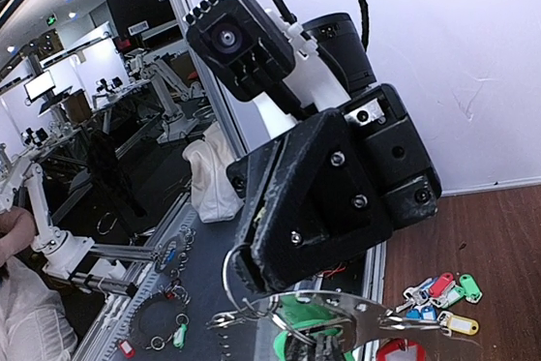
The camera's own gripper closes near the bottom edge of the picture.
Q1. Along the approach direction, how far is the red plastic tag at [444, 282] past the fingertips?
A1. The red plastic tag at [444, 282] is 29.4 centimetres ahead.

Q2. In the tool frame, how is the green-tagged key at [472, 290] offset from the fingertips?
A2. Using the gripper's own axes, the move from the fingertips to the green-tagged key at [472, 290] is 24.6 centimetres right, 25.1 centimetres down and 26.6 centimetres forward.

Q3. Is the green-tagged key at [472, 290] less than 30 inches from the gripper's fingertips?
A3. yes

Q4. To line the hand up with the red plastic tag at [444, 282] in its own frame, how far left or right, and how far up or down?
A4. Aligning the claw with the red plastic tag at [444, 282] in the gripper's frame takes 20.7 centimetres right and 25.2 centimetres down.

